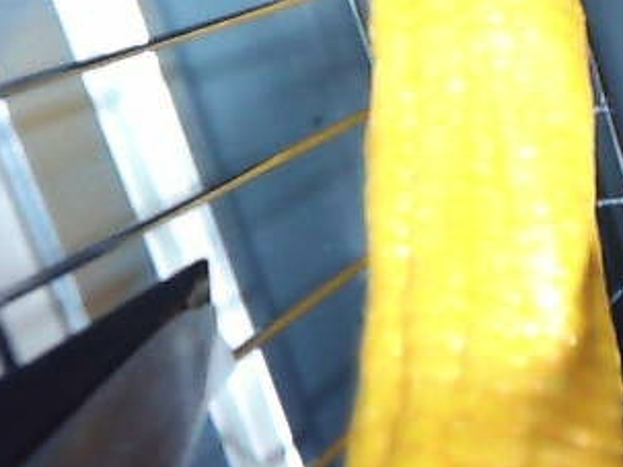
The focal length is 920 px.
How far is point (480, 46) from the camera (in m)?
0.148
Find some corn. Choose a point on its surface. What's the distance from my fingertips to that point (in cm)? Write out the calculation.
Where the fingertips would meet: pixel (436, 284), depth ≈ 13.4 cm
Corn: pixel (486, 233), depth ≈ 13.8 cm
Ahead = object depth − fingertip depth = 13.8 − 13.4 = 0.4 cm
Right of the fingertips ≈ 0.7 cm
Down from the fingertips ≈ -0.7 cm
Total distance = √(ahead² + right² + down²) = √(0.4² + 0.7² + (-0.7)²) = 1.1 cm
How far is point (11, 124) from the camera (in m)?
0.185
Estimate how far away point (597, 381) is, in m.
0.133
